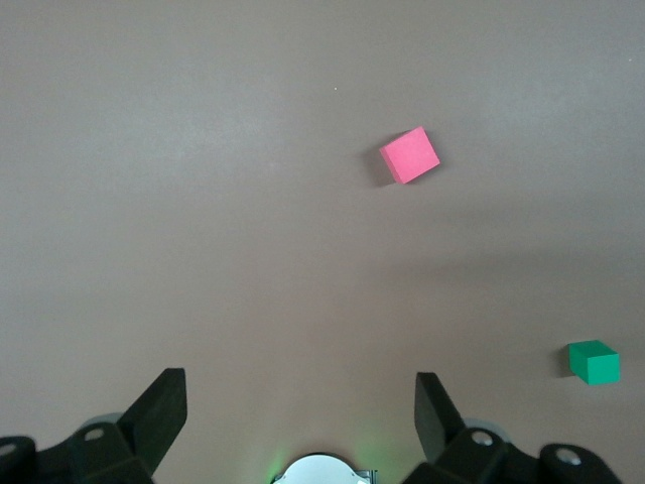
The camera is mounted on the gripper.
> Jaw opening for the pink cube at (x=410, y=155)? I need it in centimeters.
6.5 centimeters or so.
